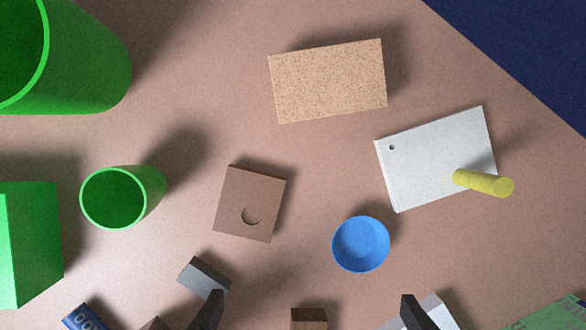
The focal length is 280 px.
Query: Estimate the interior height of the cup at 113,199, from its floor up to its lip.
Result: 0.05m
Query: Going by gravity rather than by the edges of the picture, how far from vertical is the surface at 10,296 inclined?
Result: 90°
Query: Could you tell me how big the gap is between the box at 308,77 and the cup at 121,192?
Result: 0.11m
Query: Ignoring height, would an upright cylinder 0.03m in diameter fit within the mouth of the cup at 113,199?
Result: yes
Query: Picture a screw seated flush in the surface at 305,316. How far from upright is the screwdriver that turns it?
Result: 89°
